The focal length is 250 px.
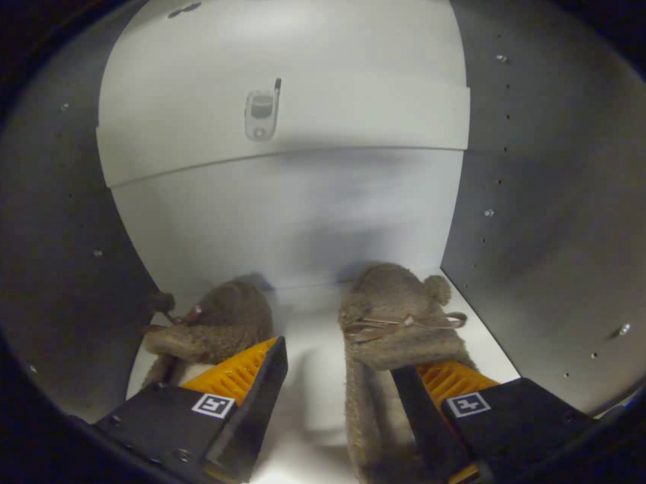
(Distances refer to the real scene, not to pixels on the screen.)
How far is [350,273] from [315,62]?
228 millimetres

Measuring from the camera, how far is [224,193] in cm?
19.2

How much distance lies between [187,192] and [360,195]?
150mm

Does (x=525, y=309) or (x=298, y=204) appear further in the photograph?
(x=298, y=204)

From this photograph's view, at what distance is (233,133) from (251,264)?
141mm

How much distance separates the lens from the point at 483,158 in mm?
159

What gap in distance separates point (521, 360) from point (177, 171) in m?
0.330

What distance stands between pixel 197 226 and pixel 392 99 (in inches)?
8.14

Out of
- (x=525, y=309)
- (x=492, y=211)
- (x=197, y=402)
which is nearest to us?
(x=197, y=402)

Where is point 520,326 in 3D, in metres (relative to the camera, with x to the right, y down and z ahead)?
(0.147, 0.074, 0.132)

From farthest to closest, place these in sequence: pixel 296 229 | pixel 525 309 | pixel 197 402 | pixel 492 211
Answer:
pixel 296 229 > pixel 492 211 > pixel 525 309 > pixel 197 402

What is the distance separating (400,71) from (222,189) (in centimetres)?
18.1

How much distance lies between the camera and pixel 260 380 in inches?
3.56

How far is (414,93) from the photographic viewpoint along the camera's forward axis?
152 millimetres

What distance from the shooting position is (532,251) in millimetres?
123

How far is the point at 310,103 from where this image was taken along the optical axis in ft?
0.514

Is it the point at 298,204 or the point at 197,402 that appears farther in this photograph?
the point at 298,204

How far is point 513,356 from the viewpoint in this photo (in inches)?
5.28

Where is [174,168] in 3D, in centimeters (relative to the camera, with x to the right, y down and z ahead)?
(-12.6, -7.0, 17.2)

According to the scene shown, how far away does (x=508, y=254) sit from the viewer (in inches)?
5.82

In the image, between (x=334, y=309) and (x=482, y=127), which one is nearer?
(x=482, y=127)

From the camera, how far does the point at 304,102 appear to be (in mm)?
156

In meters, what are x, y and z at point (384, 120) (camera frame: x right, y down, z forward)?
(0.046, -0.109, 0.167)
